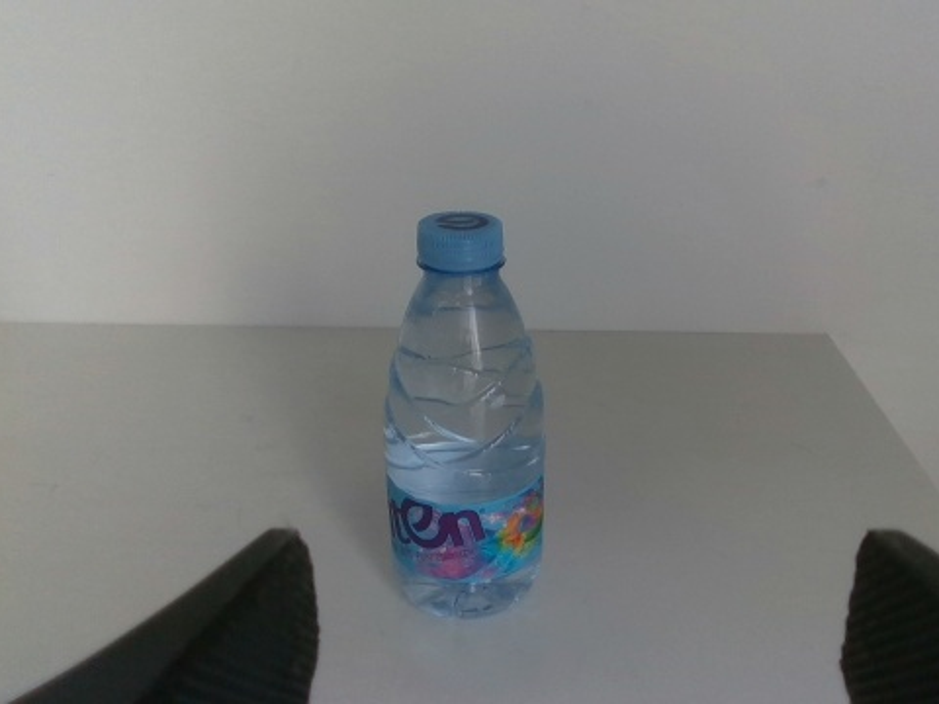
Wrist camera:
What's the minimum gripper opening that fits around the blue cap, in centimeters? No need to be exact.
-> 3 cm
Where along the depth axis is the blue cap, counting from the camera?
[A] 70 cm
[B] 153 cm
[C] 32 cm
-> [C] 32 cm
